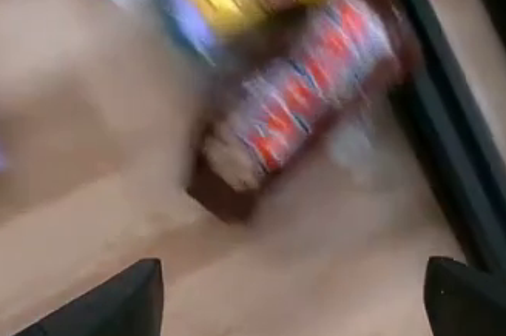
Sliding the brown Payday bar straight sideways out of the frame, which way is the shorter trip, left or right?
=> right
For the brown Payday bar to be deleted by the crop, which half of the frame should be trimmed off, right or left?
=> right
